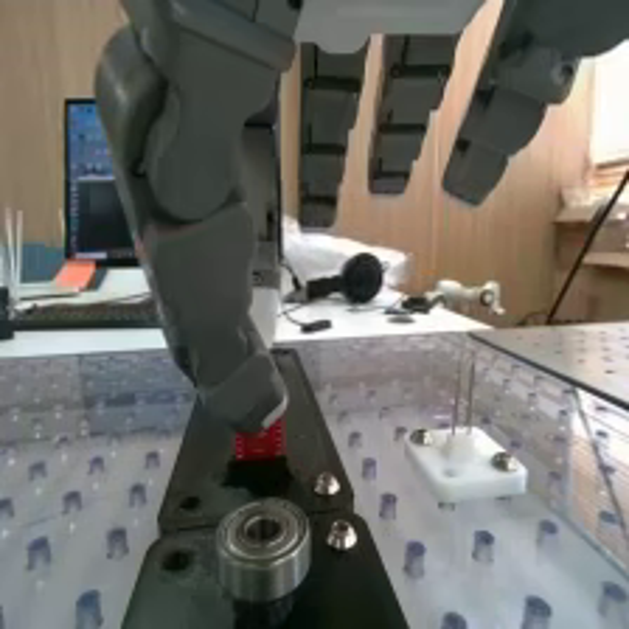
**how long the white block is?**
Looks like 3.9 cm.

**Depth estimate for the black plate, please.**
It's 15.4 cm away.

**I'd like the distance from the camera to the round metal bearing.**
Depth: 9.0 cm.

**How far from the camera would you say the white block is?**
15.7 cm or so.

